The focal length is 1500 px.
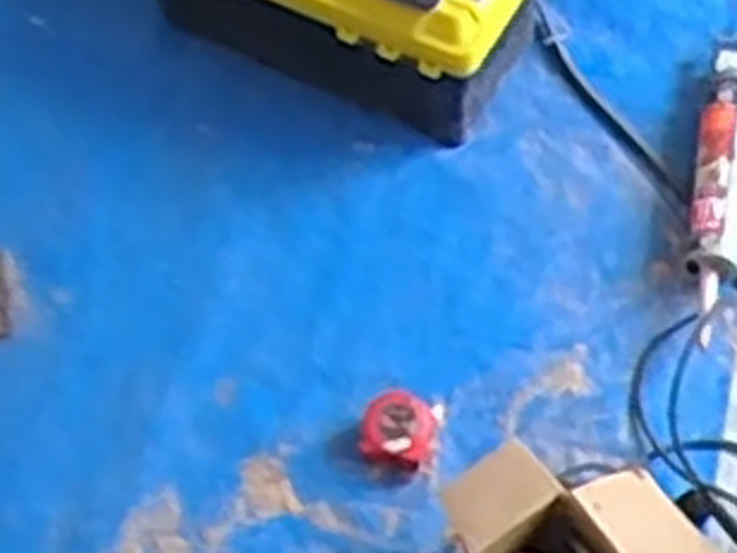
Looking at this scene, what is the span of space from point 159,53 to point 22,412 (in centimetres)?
39.4

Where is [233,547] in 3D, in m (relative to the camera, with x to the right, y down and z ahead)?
(-0.119, 0.238, 1.313)

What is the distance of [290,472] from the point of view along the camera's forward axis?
134.6cm

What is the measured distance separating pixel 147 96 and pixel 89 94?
59 millimetres

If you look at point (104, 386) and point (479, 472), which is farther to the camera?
point (104, 386)

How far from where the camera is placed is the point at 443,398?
4.556 feet

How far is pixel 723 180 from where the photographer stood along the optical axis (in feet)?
4.702

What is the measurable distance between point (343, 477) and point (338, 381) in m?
0.103

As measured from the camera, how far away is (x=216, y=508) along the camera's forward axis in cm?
133.0

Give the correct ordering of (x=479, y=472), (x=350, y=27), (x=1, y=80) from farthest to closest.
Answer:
1. (x=1, y=80)
2. (x=350, y=27)
3. (x=479, y=472)

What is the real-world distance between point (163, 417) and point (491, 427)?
0.302 metres

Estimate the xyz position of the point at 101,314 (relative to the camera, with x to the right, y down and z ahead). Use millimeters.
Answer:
(-254, 37, 1427)

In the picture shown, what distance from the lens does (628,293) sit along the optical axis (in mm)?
1424

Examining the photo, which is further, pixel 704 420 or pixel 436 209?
pixel 436 209

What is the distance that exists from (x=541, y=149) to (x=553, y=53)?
0.121 m

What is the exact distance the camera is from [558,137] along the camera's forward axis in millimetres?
1528

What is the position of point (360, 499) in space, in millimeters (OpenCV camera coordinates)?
(-7, 198, 1331)

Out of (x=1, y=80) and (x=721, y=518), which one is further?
(x=1, y=80)

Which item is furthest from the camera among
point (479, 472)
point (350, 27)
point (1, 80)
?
point (1, 80)

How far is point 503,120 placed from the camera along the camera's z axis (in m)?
1.533

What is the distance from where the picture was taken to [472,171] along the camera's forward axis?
1.512m

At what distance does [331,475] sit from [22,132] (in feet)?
1.558

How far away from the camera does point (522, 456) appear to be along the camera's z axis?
125.6 centimetres
